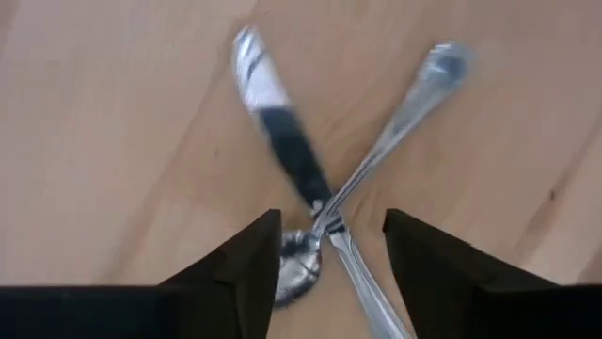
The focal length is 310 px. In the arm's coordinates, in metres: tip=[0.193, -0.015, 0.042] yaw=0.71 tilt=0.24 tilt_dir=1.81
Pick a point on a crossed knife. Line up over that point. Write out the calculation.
Crossed knife: at (283, 141)
Spot straight below the gripper: (312, 197)
Gap right in the image ≈ -0.014 m
Gap up in the image ≈ 0.028 m
Image right, in the arm's axes = (cos(yaw), sin(yaw)) = (cos(0.71), sin(0.71)) = (0.758, 0.652)
Image up, in the arm's axes = (-sin(yaw), cos(yaw)) = (-0.652, 0.758)
Move = gap right · image right + gap up · image up = -0.014 · (0.758, 0.652) + 0.028 · (-0.652, 0.758) = (-0.029, 0.012) m
New position = tip + move = (0.193, -0.015) + (-0.029, 0.012) = (0.164, -0.003) m
Distance to move = √((-0.029)² + 0.012²) = 0.031 m
Lined up already (within 0.02 m)? 0.031 ≥ 0.02, so no
